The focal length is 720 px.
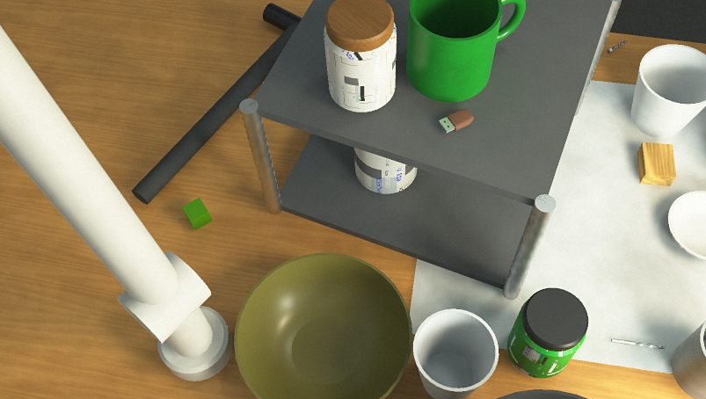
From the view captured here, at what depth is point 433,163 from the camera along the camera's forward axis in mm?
647

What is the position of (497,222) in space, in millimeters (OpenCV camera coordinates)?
(164, 27, 824)

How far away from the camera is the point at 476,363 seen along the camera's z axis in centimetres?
73.3

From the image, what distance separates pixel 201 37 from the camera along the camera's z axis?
99.8cm

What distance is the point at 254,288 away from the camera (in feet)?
2.449

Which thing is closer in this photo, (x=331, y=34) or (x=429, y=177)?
(x=331, y=34)

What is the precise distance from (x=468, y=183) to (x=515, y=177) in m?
0.042

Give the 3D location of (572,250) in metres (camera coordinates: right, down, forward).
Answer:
(0.248, 0.057, 0.816)

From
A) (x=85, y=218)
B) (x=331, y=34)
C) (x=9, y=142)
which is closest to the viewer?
(x=9, y=142)

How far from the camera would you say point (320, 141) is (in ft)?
2.916

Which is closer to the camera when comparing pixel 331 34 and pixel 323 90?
pixel 331 34

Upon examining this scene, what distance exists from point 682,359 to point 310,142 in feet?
1.559

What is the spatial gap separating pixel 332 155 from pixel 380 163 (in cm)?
10.6

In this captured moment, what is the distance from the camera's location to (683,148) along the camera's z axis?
0.879m

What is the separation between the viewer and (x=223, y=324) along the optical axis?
29.58 inches

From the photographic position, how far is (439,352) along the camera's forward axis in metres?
0.758

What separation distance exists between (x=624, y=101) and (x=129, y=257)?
2.132 ft
